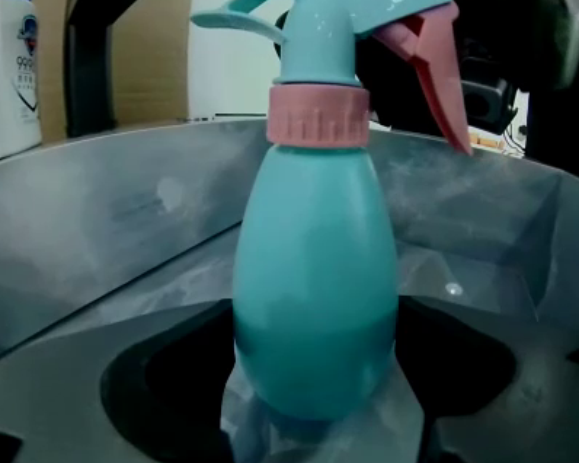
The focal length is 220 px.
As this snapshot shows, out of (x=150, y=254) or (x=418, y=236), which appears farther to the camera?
(x=418, y=236)

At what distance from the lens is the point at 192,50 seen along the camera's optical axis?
255 millimetres

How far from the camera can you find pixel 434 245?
8.90 inches

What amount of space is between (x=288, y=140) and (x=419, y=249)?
0.237 m

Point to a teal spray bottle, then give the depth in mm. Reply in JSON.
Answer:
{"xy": [314, 286], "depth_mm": 62}

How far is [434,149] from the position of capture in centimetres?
18.1

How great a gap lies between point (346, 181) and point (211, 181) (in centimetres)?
20.6

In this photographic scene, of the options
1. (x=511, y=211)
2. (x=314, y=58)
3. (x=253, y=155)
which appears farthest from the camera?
(x=253, y=155)

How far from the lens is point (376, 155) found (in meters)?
0.217

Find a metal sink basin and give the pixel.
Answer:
[69,230]

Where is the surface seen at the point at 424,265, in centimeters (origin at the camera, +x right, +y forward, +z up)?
(14.1, 21.0, -4.1)

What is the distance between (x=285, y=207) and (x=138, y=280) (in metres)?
0.207

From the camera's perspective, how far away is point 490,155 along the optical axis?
0.151 m

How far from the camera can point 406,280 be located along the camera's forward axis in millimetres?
196

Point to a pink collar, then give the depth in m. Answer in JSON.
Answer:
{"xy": [317, 114], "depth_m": 0.053}

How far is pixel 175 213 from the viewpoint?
0.691 ft

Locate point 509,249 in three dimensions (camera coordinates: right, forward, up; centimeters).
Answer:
(23.9, 17.6, -3.1)

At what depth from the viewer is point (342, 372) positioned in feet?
0.229

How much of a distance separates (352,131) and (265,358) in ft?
0.262

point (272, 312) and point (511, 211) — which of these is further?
point (511, 211)
